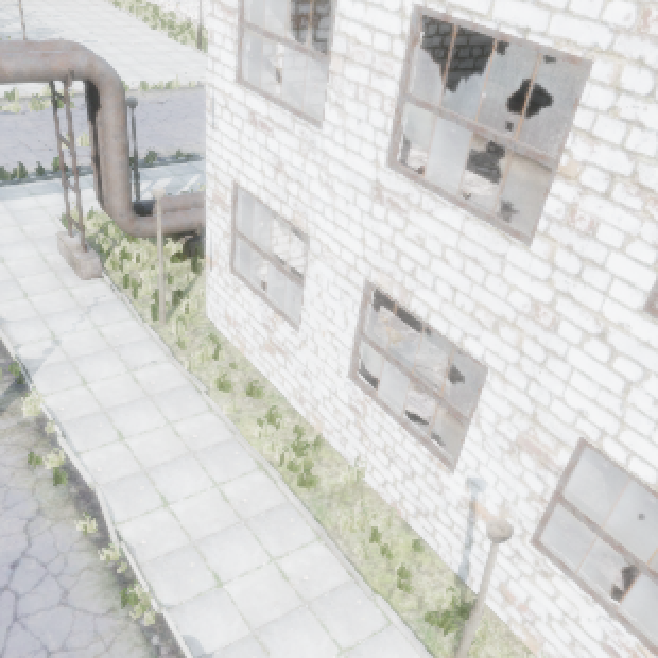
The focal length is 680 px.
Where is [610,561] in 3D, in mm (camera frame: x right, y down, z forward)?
(4864, 4083, 11528)

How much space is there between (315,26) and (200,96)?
19.4 m

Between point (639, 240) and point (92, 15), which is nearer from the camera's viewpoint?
point (639, 240)

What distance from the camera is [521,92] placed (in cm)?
1961

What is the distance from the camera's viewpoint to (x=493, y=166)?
47.6ft

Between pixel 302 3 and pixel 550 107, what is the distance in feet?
25.4

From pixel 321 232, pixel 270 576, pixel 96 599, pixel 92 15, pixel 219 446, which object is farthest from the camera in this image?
pixel 92 15

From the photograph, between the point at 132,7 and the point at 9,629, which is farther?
the point at 132,7

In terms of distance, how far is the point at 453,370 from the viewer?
1587 cm

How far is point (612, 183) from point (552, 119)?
11304mm

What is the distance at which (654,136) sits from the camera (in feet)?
23.9

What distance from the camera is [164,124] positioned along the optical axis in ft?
95.7

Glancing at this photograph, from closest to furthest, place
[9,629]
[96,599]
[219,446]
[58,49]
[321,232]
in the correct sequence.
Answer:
[9,629], [96,599], [321,232], [219,446], [58,49]

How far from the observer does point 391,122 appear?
10317mm

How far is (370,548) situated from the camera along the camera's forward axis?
1136 centimetres

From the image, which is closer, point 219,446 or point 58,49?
point 219,446

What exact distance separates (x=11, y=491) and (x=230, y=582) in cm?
437

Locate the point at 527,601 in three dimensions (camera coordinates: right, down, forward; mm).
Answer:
(3045, 4234, 10096)

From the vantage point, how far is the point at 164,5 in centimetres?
4781

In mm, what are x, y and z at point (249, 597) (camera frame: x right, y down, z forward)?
(-1287, 4357, 10415)

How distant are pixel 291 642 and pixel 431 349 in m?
8.44

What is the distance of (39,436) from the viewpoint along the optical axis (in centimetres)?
1291

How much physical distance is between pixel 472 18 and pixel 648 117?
2662 millimetres
